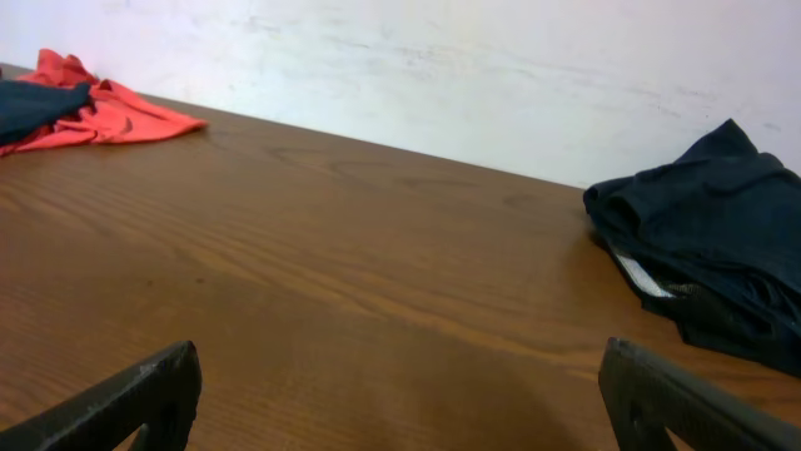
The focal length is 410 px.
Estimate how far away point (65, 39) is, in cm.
70.4
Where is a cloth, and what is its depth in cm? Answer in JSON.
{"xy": [118, 119], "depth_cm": 57.5}
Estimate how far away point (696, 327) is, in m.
0.34
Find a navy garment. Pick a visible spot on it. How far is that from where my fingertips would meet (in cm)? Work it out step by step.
Where the fingertips would meet: pixel (396, 373), depth: about 9.5 cm
Navy garment: pixel (698, 217), depth: about 41.3 cm
Ahead = object depth - fingertip depth = 41.3 - 9.5 = 31.8 cm
Right of the fingertips: about 31.1 cm
Down from the fingertips: about -4.1 cm
Distance = sqrt(ahead^2 + right^2 + down^2) = sqrt(31.8^2 + 31.1^2 + (-4.1)^2) = 44.7 cm
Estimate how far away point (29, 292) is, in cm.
30.7
